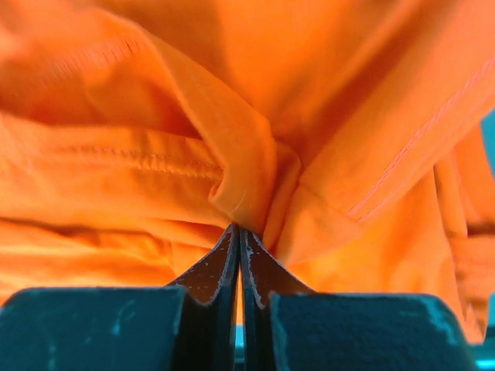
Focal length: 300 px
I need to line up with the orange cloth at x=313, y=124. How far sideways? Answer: From here, 3.7 centimeters right.
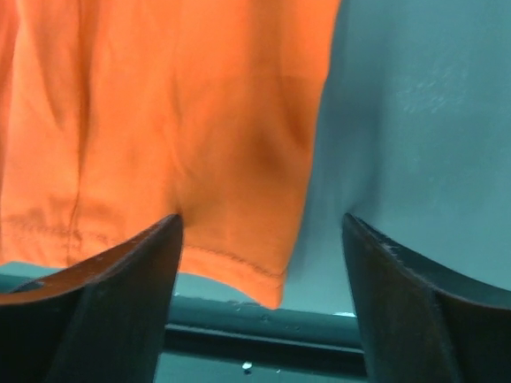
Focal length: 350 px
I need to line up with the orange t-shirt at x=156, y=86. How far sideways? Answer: From here, 4.2 centimeters left.
